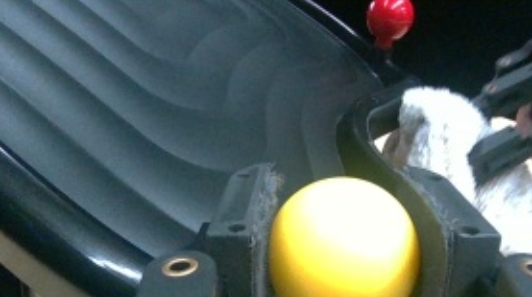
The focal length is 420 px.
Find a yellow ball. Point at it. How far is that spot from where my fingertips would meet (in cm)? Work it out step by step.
Where the fingertips would meet: pixel (331, 216), depth: about 11.4 cm
Yellow ball: pixel (344, 248), depth: about 8.4 cm
Forward = object depth - fingertip depth = 8.4 - 11.4 = -3.0 cm
Right of the fingertips: about 0.0 cm
Down from the fingertips: about 0.5 cm
Straight-line distance = sqrt(forward^2 + right^2 + down^2) = sqrt((-3.0)^2 + 0.0^2 + 0.5^2) = 3.0 cm
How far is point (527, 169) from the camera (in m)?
0.23
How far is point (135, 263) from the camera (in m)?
0.11
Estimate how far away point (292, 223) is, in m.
0.09
